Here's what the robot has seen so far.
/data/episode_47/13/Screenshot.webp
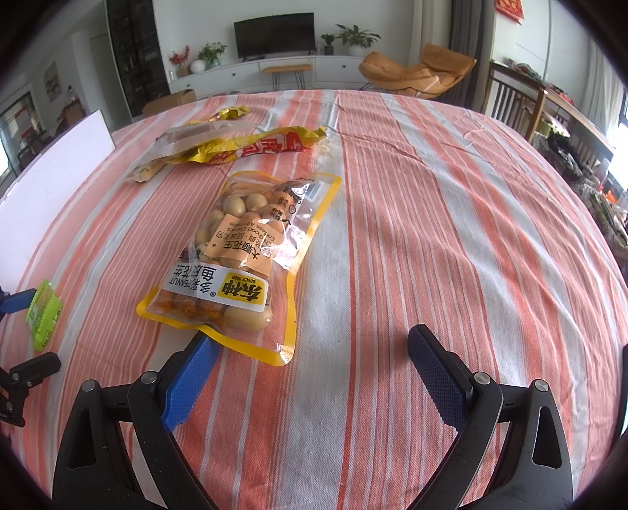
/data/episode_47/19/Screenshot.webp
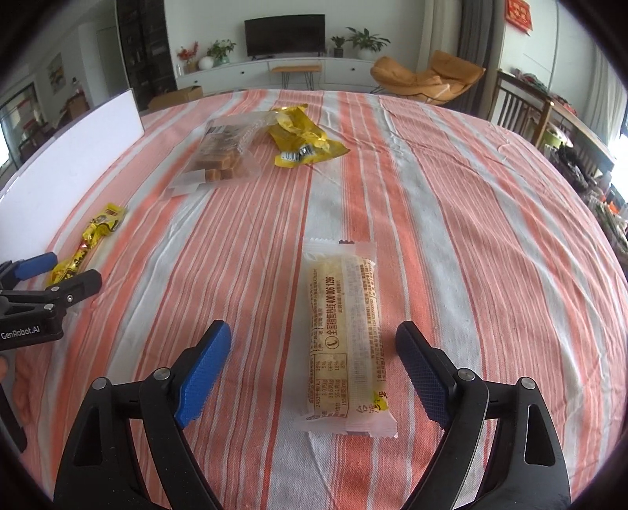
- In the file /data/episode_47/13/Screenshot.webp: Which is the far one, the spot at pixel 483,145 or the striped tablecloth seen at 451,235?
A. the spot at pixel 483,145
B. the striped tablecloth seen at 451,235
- A. the spot at pixel 483,145
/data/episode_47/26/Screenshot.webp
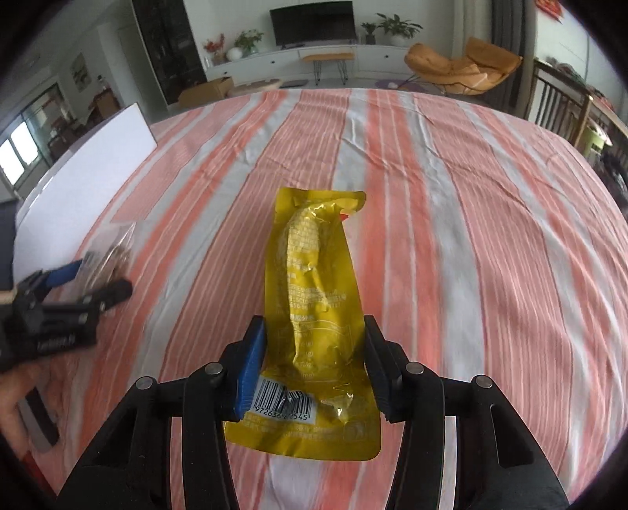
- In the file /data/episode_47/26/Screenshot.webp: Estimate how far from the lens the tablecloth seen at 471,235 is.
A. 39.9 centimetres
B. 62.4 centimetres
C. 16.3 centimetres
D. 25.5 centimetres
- C. 16.3 centimetres
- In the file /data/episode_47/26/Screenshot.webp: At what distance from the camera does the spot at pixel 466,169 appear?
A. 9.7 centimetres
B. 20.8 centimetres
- B. 20.8 centimetres
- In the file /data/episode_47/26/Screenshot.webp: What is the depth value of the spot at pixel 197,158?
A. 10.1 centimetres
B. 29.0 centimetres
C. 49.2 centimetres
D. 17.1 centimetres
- B. 29.0 centimetres
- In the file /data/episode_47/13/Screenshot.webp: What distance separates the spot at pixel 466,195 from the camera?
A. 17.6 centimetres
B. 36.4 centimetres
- A. 17.6 centimetres
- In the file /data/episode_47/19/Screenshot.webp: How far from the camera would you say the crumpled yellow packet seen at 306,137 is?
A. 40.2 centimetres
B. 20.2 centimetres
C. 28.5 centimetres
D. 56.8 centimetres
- B. 20.2 centimetres
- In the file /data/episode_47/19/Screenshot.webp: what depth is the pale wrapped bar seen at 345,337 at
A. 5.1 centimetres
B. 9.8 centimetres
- B. 9.8 centimetres
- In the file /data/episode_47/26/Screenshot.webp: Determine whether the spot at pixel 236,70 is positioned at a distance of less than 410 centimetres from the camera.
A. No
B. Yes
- B. Yes
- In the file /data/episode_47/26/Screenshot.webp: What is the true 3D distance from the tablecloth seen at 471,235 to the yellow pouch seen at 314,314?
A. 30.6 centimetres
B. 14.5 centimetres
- B. 14.5 centimetres
